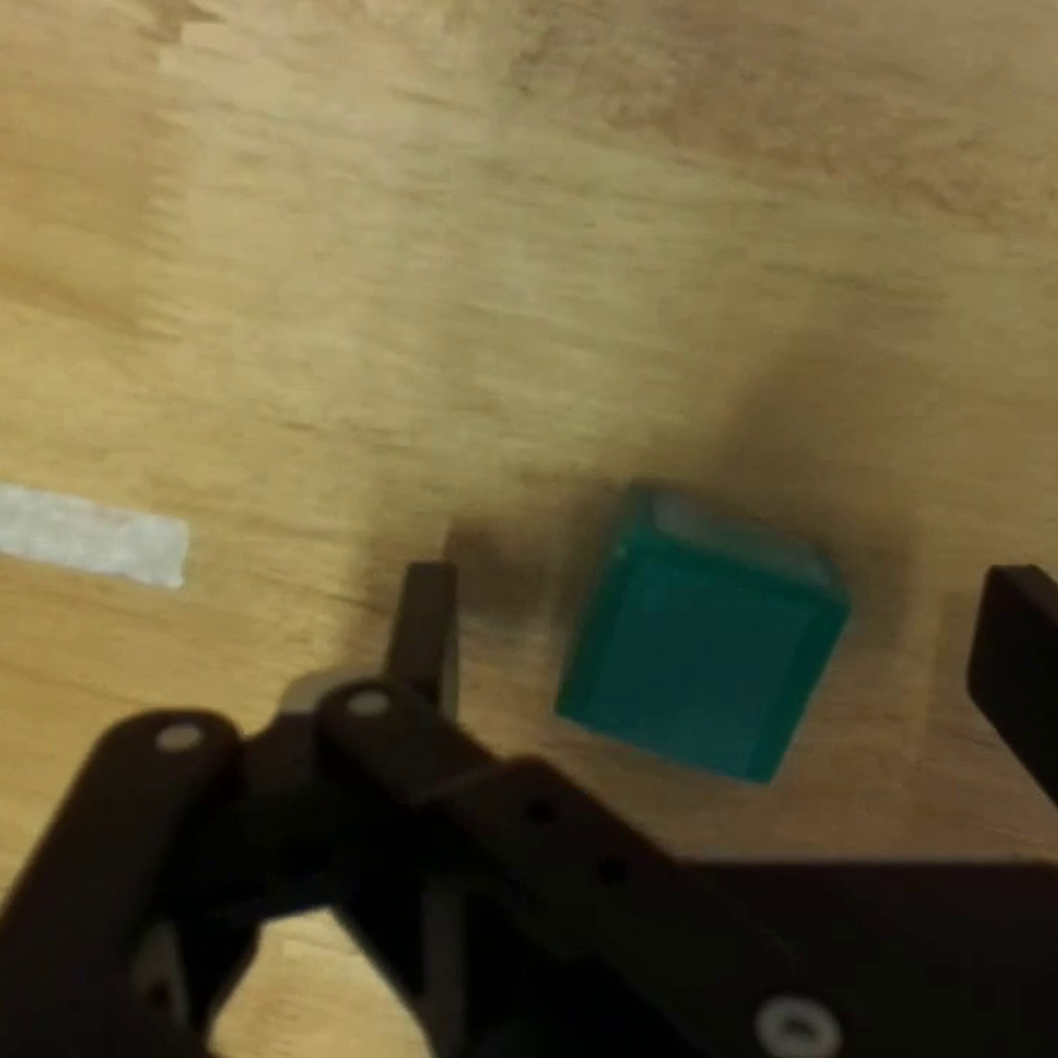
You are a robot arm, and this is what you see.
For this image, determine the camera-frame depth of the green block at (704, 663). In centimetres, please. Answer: About 15.5 cm.
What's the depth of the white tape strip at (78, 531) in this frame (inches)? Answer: About 7.3 in.
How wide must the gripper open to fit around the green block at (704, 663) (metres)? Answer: About 0.035 m.
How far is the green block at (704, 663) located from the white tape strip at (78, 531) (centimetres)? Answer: About 10.9 cm.
